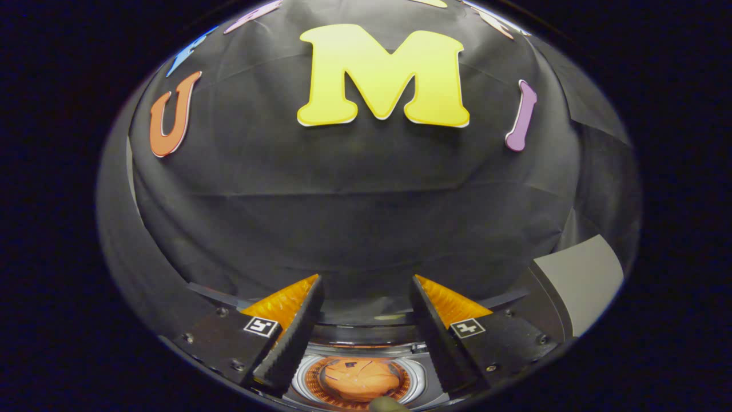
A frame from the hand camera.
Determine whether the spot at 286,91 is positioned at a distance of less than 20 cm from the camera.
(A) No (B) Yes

A

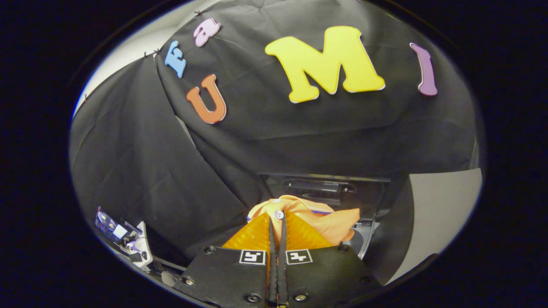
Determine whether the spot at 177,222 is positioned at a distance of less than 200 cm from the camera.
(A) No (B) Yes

B

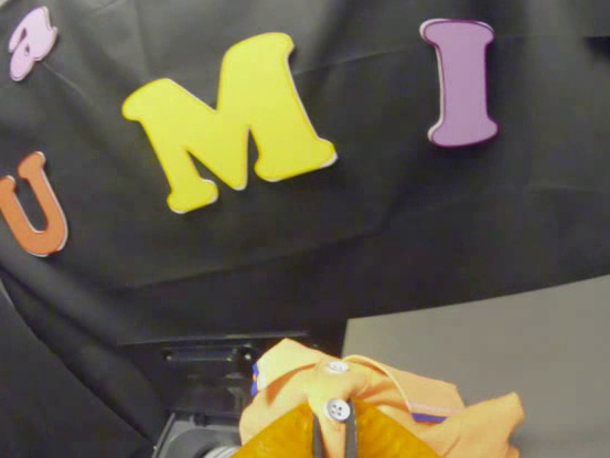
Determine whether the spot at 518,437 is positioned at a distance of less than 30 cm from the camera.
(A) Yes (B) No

A

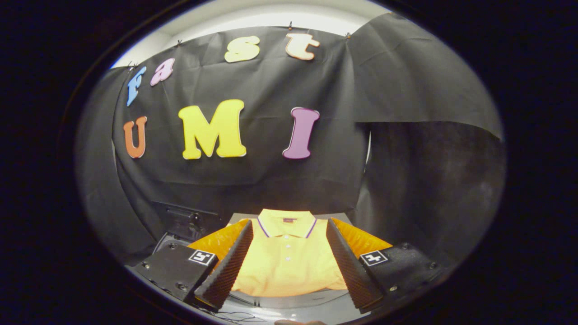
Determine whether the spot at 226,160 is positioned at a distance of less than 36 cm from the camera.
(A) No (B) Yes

A

